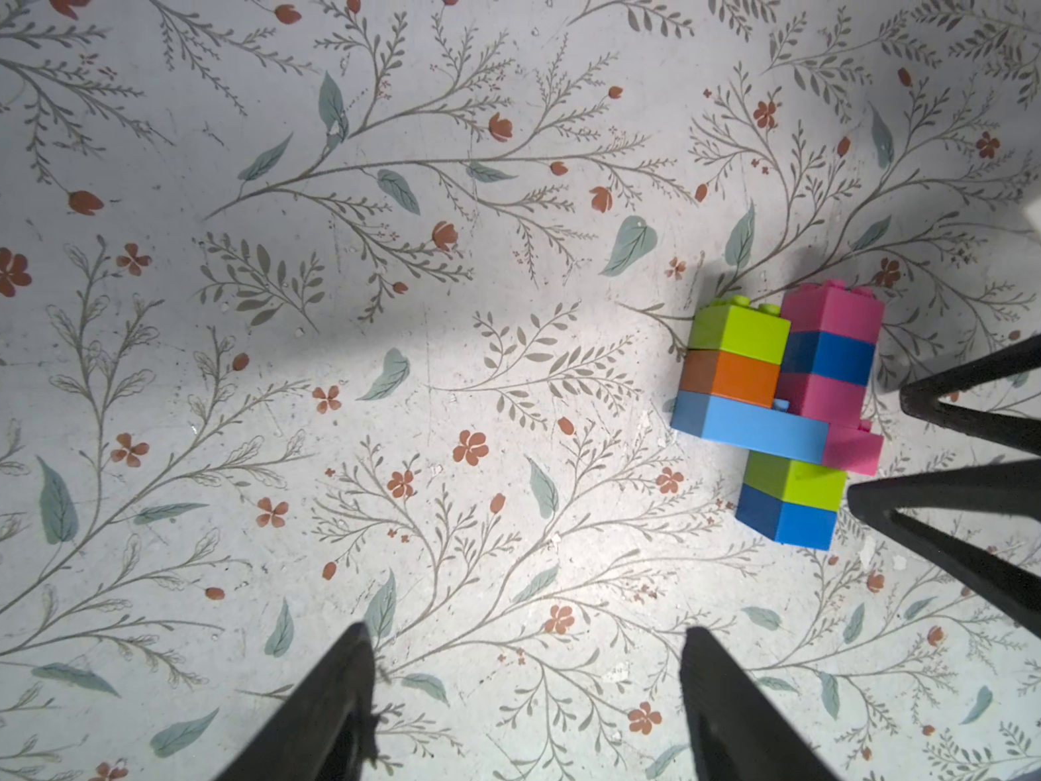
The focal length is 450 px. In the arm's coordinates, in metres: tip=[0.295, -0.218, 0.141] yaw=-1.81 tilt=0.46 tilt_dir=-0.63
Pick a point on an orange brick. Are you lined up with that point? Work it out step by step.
Orange brick: at (720, 373)
Where the gripper would land: (494, 494)
Offset right in the image ≈ 0.099 m
Offset up in the image ≈ 0.056 m
Image right, in the arm's axes = (cos(yaw), sin(yaw)) = (cos(-1.81), sin(-1.81)) = (-0.237, -0.972)
Image up, in the arm's axes = (-sin(yaw), cos(yaw)) = (0.972, -0.237)
Move = offset right × image right + offset up × image up = 0.099 × (-0.237, -0.972) + 0.056 × (0.972, -0.237) = (0.031, -0.110) m
Goal = tip + move = (0.295, -0.218) + (0.031, -0.110) = (0.326, -0.328) m
Length of the move = √(0.031² + (-0.110)²) = 0.114 m
Lined up (within 0.02 m)? 0.114 ≥ 0.02, so no
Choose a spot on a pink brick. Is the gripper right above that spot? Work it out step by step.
Pink brick: at (834, 310)
Where the gripper would land: (494, 494)
Offset right in the image ≈ 0.156 m
Offset up in the image ≈ 0.083 m
Image right, in the arm's axes = (cos(yaw), sin(yaw)) = (cos(-1.81), sin(-1.81)) = (-0.237, -0.972)
Image up, in the arm's axes = (-sin(yaw), cos(yaw)) = (0.972, -0.237)
Move = offset right × image right + offset up × image up = 0.156 × (-0.237, -0.972) + 0.083 × (0.972, -0.237) = (0.044, -0.171) m
Goal = tip + move = (0.295, -0.218) + (0.044, -0.171) = (0.339, -0.389) m
Length of the move = √(0.044² + (-0.171)²) = 0.177 m
Lined up (within 0.02 m)? 0.177 ≥ 0.02, so no
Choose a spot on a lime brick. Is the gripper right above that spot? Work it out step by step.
Lime brick: at (794, 481)
Where the gripper would land: (494, 494)
Offset right in the image ≈ 0.139 m
Offset up in the image ≈ 0.008 m
Image right, in the arm's axes = (cos(yaw), sin(yaw)) = (cos(-1.81), sin(-1.81)) = (-0.237, -0.972)
Image up, in the arm's axes = (-sin(yaw), cos(yaw)) = (0.972, -0.237)
Move = offset right × image right + offset up × image up = 0.139 × (-0.237, -0.972) + 0.008 × (0.972, -0.237) = (-0.025, -0.137) m
Goal = tip + move = (0.295, -0.218) + (-0.025, -0.137) = (0.270, -0.355) m
Length of the move = √((-0.025)² + (-0.137)²) = 0.139 m
Lined up (within 0.02 m)? 0.139 ≥ 0.02, so no
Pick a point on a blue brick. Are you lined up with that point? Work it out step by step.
Blue brick: at (746, 426)
Where the gripper would land: (494, 494)
Offset right in the image ≈ 0.112 m
Offset up in the image ≈ 0.034 m
Image right, in the arm's axes = (cos(yaw), sin(yaw)) = (cos(-1.81), sin(-1.81)) = (-0.237, -0.972)
Image up, in the arm's axes = (-sin(yaw), cos(yaw)) = (0.972, -0.237)
Move = offset right × image right + offset up × image up = 0.112 × (-0.237, -0.972) + 0.034 × (0.972, -0.237) = (0.007, -0.117) m
Goal = tip + move = (0.295, -0.218) + (0.007, -0.117) = (0.302, -0.335) m
Length of the move = √(0.007² + (-0.117)²) = 0.117 m
Lined up (within 0.02 m)? 0.117 ≥ 0.02, so no
